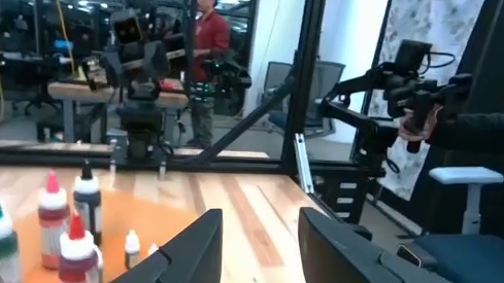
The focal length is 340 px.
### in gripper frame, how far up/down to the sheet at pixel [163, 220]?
In the gripper frame, the vertical correction needed to align with the sheet at pixel [163, 220] is 0.177 m down.

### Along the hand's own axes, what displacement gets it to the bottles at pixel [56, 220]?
Move 0.218 m to the left, 0.136 m down and 0.246 m forward.

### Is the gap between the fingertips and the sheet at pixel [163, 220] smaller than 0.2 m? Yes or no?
no

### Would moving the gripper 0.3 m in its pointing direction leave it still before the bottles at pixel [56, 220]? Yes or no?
no

